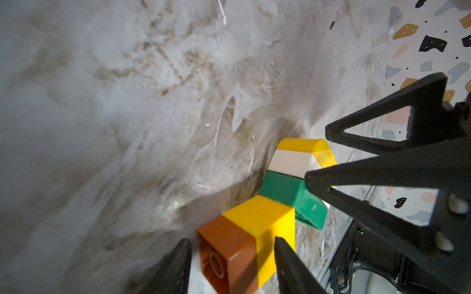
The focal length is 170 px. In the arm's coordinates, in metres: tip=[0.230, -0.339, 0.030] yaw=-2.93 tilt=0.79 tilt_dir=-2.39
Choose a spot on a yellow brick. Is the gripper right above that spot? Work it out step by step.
Yellow brick: at (316, 146)
Spot straight below the gripper: (232, 246)
Error right in the image ≈ 0.075 m
Error up in the image ≈ 0.051 m
Image right, in the arm's axes = (cos(yaw), sin(yaw)) = (cos(-2.93), sin(-2.93)) = (-0.978, -0.210)
Image up, in the arm's axes = (-sin(yaw), cos(yaw)) = (0.210, -0.978)
Move = error right * image right + error up * image up = 0.075 * (-0.978, -0.210) + 0.051 * (0.210, -0.978) = (-0.063, -0.066) m
Goal = tip + move = (0.230, -0.339) + (-0.063, -0.066) = (0.167, -0.405) m
Distance to move = sqrt((-0.063)^2 + (-0.066)^2) = 0.091 m
Lined up (within 0.02 m)? 0.091 >= 0.02, so no
